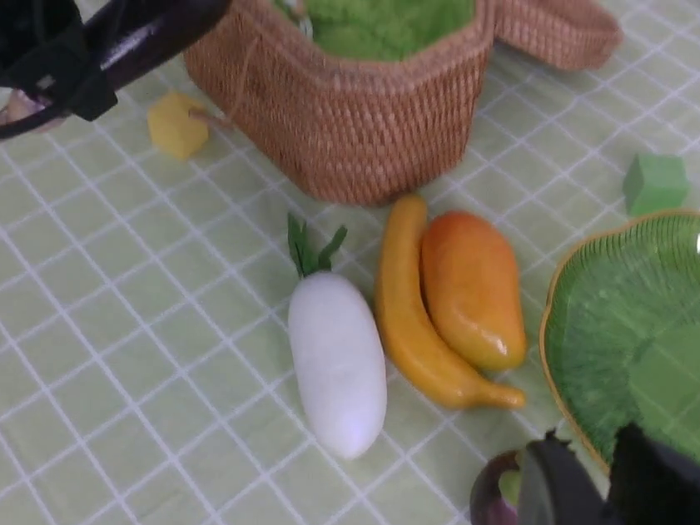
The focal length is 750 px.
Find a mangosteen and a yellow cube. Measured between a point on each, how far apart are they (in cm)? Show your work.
Mangosteen: pixel (491, 507), depth ≈ 43.2 cm
Yellow cube: pixel (175, 126), depth ≈ 61.9 cm
Offset across the image ≈ 33.8 cm
Depth offset = 61.9 - 43.2 = 18.7 cm
Total distance = √(offset across the image² + depth offset²) = √(33.8² + 18.7²) = 38.6 cm
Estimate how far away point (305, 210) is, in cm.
61.5
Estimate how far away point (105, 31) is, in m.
0.382
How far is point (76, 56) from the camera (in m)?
0.364
